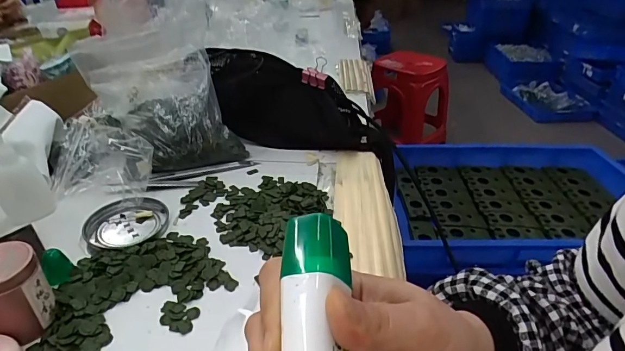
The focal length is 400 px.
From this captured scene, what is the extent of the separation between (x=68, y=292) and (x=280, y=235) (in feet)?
0.59

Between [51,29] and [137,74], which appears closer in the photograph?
[137,74]

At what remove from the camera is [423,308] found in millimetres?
182

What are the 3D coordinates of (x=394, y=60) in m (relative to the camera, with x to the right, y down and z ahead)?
(0.411, -0.574, 2.018)

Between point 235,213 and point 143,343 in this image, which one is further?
point 235,213

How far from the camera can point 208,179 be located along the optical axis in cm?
48.7

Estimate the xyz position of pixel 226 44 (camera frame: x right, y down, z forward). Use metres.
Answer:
(-0.148, -0.224, 0.692)

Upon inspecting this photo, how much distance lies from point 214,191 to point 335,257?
0.32m

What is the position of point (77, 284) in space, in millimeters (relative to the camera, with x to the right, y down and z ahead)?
(-193, 90, 332)

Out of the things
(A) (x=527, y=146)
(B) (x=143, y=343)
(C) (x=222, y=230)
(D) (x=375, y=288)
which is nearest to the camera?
(D) (x=375, y=288)

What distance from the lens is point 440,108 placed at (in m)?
2.07

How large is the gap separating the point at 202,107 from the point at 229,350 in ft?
1.00

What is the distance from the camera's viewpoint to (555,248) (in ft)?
2.32

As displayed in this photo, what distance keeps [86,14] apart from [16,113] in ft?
1.60

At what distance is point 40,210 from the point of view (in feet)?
1.38

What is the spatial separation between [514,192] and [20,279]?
921 millimetres

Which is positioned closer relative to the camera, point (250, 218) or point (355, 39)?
point (250, 218)

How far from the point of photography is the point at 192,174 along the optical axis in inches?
19.34

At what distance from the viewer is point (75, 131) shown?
1.542 feet

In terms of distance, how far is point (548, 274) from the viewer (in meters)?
0.33

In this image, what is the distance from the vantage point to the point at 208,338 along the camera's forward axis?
0.31 m

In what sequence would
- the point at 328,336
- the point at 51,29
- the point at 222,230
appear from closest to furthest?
1. the point at 328,336
2. the point at 222,230
3. the point at 51,29

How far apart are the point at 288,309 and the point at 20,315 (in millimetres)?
252
